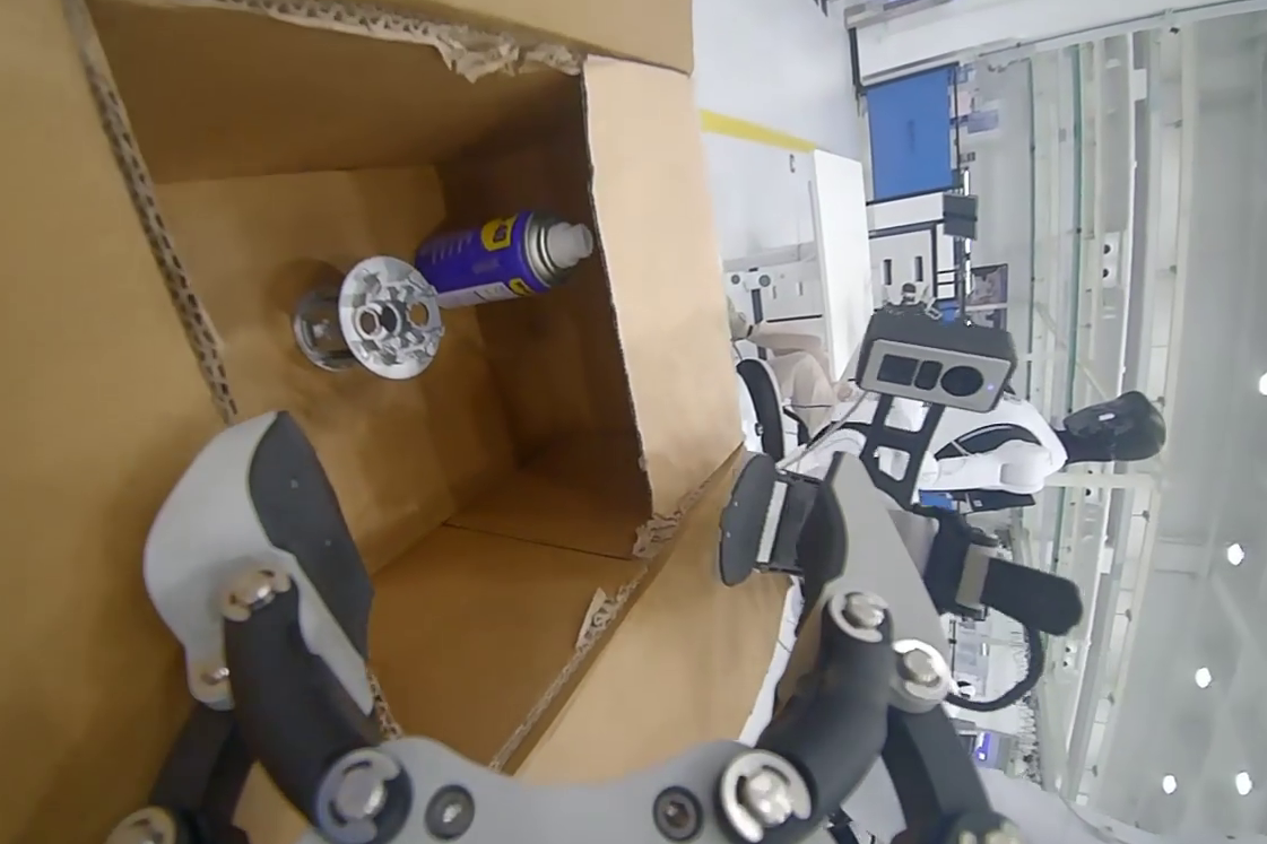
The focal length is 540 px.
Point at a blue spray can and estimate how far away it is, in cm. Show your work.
Pixel: (529, 252)
Edges: (495, 219), (516, 296)
Apparent size = sqrt((516 - 495)^2 + (296 - 219)^2) = 80 px
Real size: about 4.2 cm
Distance from the camera = focal length * real size / apparent size = 540 * 4.2 / 80 = 28.4 cm
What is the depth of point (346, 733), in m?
0.065
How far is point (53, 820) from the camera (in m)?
0.088
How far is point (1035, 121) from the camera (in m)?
4.876
